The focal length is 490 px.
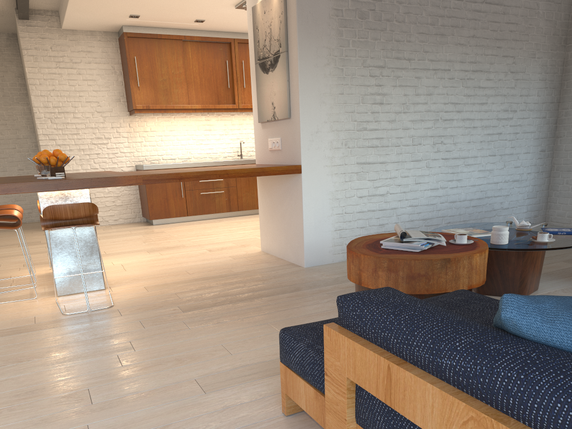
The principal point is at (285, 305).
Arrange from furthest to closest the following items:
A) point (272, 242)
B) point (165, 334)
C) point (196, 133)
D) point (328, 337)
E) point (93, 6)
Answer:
point (196, 133) → point (93, 6) → point (272, 242) → point (165, 334) → point (328, 337)

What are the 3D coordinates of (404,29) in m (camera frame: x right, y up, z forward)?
(1.06, 2.47, 4.36)

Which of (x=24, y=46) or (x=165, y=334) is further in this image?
(x=24, y=46)

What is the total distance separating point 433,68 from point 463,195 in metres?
1.31

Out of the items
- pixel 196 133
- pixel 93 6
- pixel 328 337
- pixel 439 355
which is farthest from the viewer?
pixel 196 133

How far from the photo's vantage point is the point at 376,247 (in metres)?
3.04

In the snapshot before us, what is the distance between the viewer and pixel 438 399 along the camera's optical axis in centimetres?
110

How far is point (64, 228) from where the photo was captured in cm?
341

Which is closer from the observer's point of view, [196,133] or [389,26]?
[389,26]

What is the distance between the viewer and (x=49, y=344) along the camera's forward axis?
9.59 ft

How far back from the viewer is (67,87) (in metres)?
7.13

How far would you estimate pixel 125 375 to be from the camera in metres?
2.48

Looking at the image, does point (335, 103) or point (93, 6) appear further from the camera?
point (93, 6)

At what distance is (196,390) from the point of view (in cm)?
228

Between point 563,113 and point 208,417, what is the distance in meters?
5.52

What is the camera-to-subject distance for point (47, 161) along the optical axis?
13.0ft

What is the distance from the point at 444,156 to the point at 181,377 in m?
3.78

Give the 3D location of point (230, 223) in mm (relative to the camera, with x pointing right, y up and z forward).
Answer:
(-850, 1268, 7519)

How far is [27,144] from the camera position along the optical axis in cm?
840

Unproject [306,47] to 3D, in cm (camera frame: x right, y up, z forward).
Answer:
(17, 212, 399)

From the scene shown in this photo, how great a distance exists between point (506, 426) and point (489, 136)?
195 inches

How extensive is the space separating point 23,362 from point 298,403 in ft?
5.56

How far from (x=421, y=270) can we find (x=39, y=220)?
811 cm
